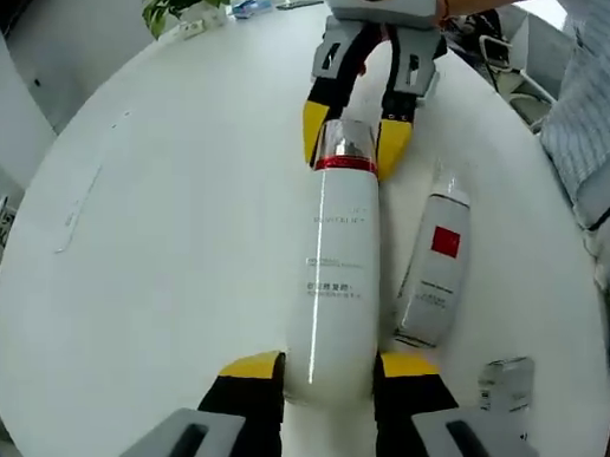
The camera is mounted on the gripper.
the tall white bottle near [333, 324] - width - 3.4 cm
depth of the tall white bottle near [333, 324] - 9.6 cm
